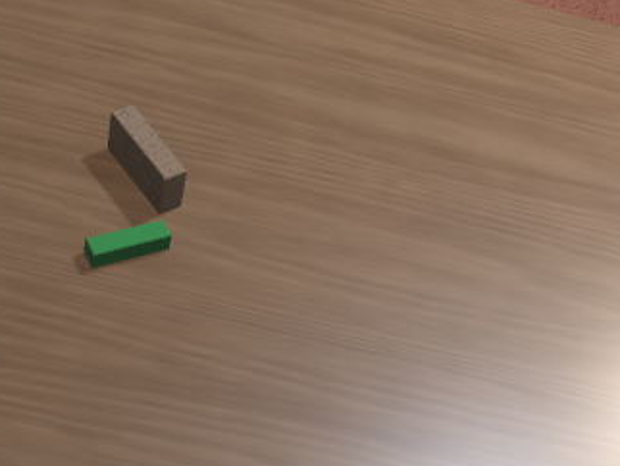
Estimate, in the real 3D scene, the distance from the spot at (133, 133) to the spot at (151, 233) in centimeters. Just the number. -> 7.6
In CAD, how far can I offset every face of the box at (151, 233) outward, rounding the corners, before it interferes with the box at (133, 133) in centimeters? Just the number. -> 1.6
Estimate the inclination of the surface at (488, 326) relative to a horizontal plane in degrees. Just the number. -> 0
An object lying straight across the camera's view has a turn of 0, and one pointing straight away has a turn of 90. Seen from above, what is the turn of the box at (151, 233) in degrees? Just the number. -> 27
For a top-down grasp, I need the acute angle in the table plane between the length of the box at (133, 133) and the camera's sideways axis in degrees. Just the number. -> 54
